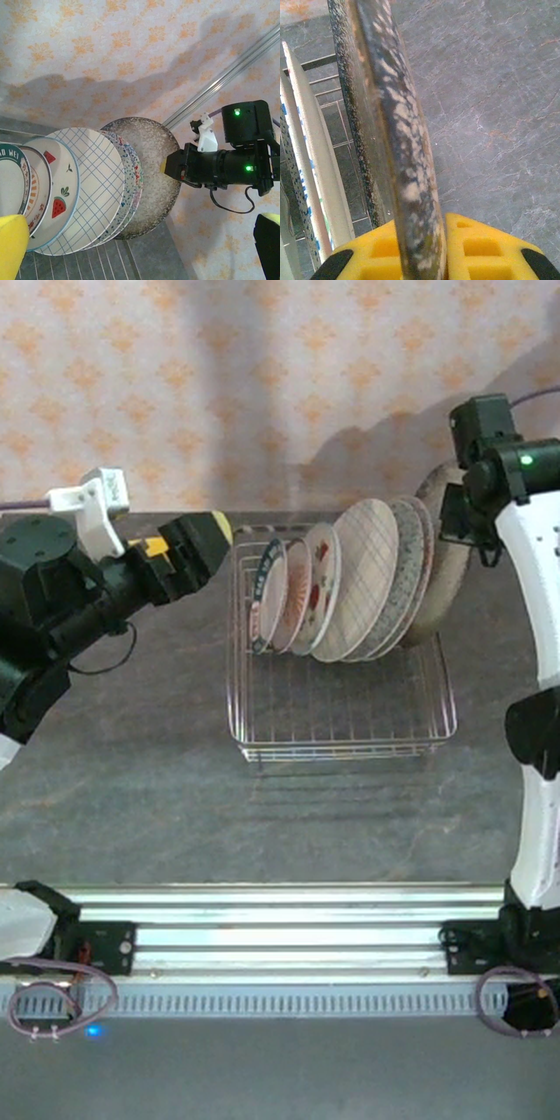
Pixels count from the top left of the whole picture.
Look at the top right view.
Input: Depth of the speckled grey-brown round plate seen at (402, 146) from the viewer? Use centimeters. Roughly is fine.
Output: ~4 centimeters
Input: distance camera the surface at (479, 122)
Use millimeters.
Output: ~351 millimeters
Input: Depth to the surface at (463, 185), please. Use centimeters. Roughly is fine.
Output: ~34 centimeters
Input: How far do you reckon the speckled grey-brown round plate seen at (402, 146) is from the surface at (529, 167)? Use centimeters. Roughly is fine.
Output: ~35 centimeters
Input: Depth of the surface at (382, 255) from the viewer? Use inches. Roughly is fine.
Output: ~3 inches
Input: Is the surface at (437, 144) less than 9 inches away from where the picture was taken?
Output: no
